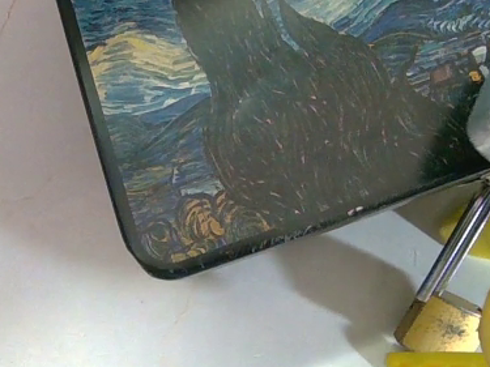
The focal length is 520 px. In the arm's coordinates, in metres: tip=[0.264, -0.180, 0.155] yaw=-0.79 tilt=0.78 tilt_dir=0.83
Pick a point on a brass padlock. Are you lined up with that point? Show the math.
Brass padlock: pixel (441, 320)
Where the gripper would land if it went straight down: (235, 303)
Gap right in the picture ≈ 0.081 m
Gap up in the picture ≈ -0.007 m
Picture right, in the arm's axes = (cos(yaw), sin(yaw)) = (cos(-0.79), sin(-0.79)) = (0.704, -0.710)
Picture up, in the arm's axes = (-sin(yaw), cos(yaw)) = (0.710, 0.704)
Move = gap right × picture right + gap up × picture up = 0.081 × (0.704, -0.710) + (-0.007) × (0.710, 0.704) = (0.052, -0.062) m
Goal = tip + move = (0.264, -0.180) + (0.052, -0.062) = (0.316, -0.242) m
Distance to move = √(0.052² + (-0.062)²) = 0.081 m
Lined up (within 0.02 m)? 0.081 ≥ 0.02, so no
